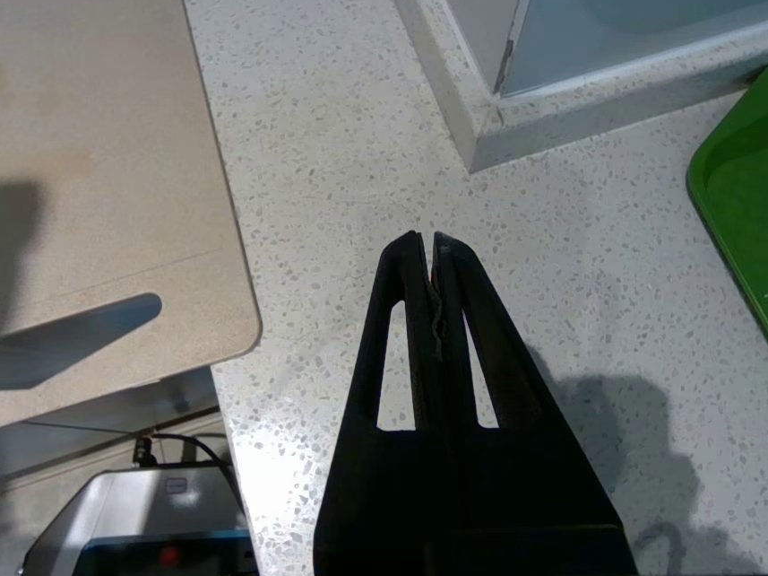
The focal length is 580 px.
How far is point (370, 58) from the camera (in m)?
0.385
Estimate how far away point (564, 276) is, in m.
0.325
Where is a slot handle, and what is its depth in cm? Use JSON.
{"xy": [23, 355], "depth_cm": 31.9}
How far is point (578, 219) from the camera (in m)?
0.337
